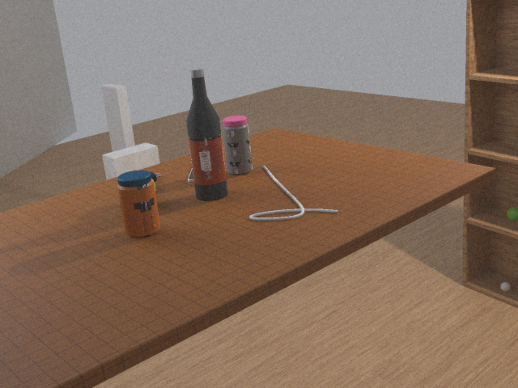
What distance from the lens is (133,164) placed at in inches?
117.19

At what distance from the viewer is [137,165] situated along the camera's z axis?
9.824 feet

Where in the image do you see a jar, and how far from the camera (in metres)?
[237, 145], 1.675 metres

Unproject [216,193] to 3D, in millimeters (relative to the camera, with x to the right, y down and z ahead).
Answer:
(-99, -1, 1540)

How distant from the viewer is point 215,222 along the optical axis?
55.64 inches

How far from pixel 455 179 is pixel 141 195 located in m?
0.72

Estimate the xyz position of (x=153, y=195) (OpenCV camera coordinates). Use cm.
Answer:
(-21.6, 0.2, 136.0)

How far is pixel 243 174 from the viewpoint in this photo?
5.598 ft

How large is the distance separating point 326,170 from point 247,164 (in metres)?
0.20

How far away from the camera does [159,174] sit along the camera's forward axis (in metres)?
1.74

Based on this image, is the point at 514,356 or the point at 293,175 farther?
the point at 514,356

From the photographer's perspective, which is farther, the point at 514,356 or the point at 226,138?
the point at 514,356

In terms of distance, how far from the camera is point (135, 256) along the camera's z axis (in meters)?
1.28

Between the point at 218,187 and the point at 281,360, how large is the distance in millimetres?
1206

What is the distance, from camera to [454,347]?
2.51 metres

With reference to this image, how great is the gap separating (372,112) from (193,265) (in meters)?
5.16

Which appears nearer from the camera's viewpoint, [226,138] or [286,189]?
[286,189]

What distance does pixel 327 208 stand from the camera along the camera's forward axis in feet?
4.69
